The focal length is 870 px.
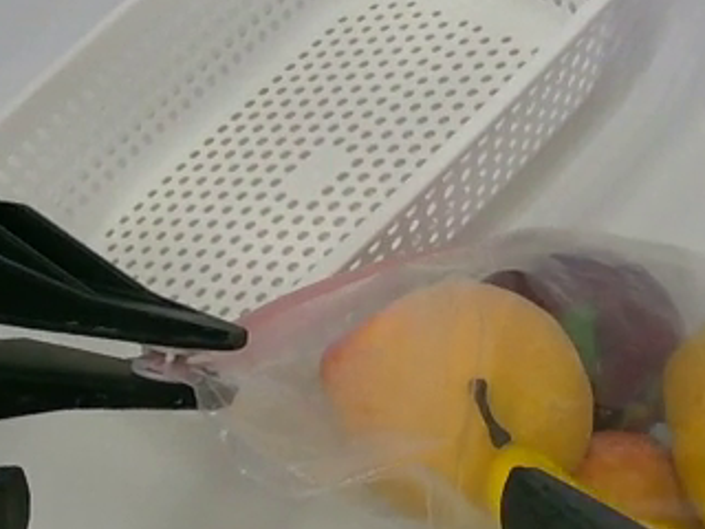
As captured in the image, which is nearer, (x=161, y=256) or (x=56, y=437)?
(x=56, y=437)

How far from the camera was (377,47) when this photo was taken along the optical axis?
0.542 meters

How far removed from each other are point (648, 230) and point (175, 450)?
0.250 meters

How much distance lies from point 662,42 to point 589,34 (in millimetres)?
101

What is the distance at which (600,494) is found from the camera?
257 millimetres

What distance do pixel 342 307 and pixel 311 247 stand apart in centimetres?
20.7

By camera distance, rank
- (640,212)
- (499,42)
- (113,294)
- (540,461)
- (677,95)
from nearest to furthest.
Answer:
(113,294)
(540,461)
(640,212)
(677,95)
(499,42)

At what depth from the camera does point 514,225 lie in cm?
44.3

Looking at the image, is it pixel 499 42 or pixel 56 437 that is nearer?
pixel 56 437

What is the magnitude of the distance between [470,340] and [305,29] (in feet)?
1.179

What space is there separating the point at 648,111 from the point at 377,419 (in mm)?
294

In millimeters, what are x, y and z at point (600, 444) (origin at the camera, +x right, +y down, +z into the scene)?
(76, 56, 268)

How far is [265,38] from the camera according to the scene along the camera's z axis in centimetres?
55.8

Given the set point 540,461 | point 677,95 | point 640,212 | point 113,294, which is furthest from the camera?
point 677,95

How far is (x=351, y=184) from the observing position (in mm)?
482

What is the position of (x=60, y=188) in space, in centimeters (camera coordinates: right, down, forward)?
(-17.0, -4.4, 49.8)

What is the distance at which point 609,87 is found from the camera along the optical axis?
48.4 centimetres

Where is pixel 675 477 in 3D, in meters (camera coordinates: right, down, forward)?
(0.093, 0.062, 0.253)

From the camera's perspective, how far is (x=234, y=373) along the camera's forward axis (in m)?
0.219

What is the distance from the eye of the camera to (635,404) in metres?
0.275

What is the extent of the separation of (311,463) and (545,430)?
73 mm

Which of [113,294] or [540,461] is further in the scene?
[540,461]

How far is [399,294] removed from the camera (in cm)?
26.8
